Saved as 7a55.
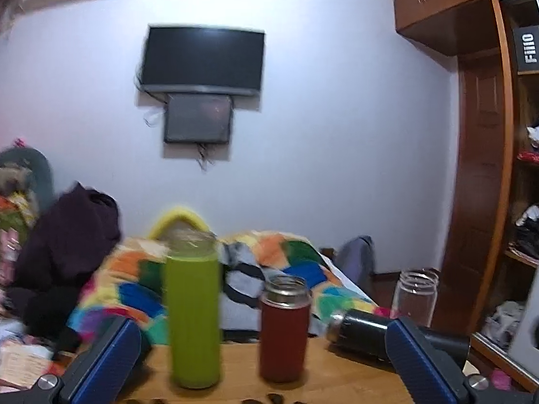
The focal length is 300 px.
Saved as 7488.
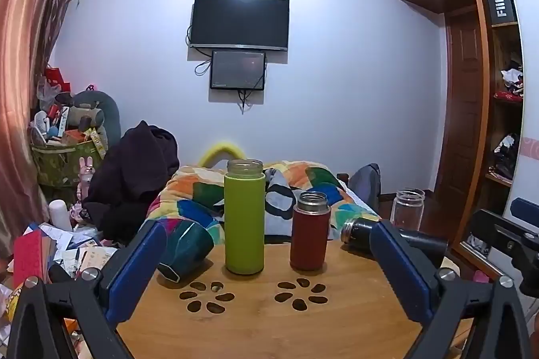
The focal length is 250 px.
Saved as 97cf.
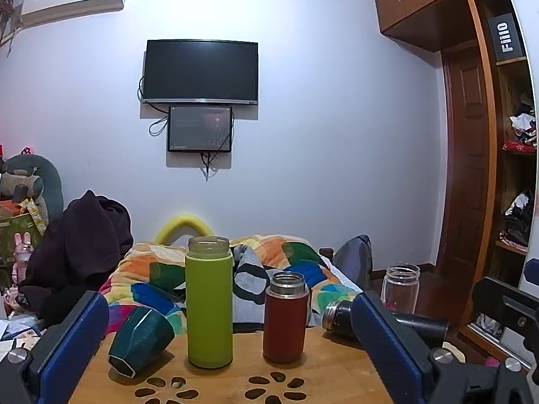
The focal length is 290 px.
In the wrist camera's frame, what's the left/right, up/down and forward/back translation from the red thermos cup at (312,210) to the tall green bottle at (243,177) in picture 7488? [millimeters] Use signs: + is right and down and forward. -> (-101, -53, -25)
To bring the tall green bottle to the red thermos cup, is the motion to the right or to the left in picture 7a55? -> right
